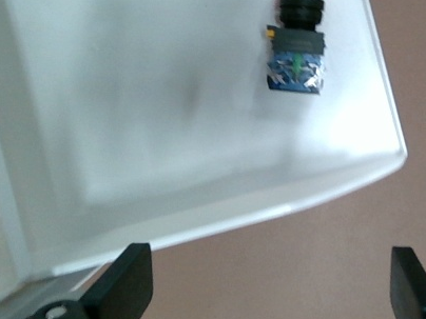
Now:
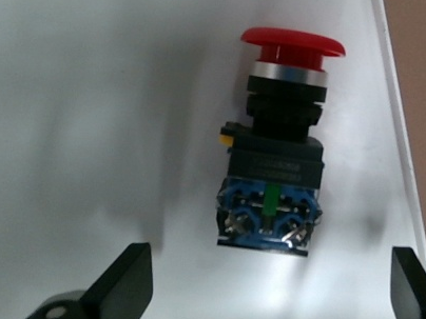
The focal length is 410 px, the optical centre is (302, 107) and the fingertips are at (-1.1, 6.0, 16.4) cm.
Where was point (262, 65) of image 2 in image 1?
out of view
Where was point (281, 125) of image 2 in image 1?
[299, 22]
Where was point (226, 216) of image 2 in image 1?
[272, 74]
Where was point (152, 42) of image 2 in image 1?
out of view
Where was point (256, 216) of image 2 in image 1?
[289, 73]
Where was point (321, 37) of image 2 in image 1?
out of view
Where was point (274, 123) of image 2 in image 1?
[296, 21]
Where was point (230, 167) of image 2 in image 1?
[273, 47]
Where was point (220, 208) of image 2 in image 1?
[269, 70]
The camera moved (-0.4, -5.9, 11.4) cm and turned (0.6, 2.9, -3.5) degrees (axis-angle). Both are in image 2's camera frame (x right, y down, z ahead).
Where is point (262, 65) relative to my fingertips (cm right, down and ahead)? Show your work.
In image 1: out of view, so can't triangulate
Depth by eye ~ 14.5 cm
Right of the camera = (x - centre x) * depth / focal length = (262 - 302) * 14.5 / 410 = -1.4 cm
Down from the camera = (y - centre y) * depth / focal length = (65 - 107) * 14.5 / 410 = -1.5 cm
From the fingertips = (right, down, depth) - fingertips = (-1.4, -1.5, 14.5) - (-1.1, 6.0, 16.4) = (-0.3, -7.5, -1.9) cm
Between the fingers? no
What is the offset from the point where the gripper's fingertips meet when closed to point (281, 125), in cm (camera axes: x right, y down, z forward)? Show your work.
In image 1: (299, 22)
Lens distortion: small
Without the rotation = (299, 22) rotated by (-0.6, -2.9, 3.5) degrees = (283, 26)
Shift in y = 26 - 125 = -99 px
Pixels from centre = 26 - 107 = -81 px
Depth = (focal length * move down - pixels from centre * move ahead) / shift = (410 * (-5.9) - (-81) * 11.4) / (-99) = (-2419 - (-923.4)) / (-99) = -1495.6 / (-99) = 15.1 cm
Right of the camera = (x - centre x) * depth / focal length = (281 - 302) * 15.1 / 410 = -0.8 cm
Down from the camera = (y - centre y) * depth / focal length = (125 - 107) * 15.1 / 410 = 0.7 cm
From the fingertips = (right, down, depth) - fingertips = (-0.8, 0.7, 15.1) - (-1.1, 6.0, 16.4) = (0.3, -5.3, -1.3) cm
Between the fingers? no
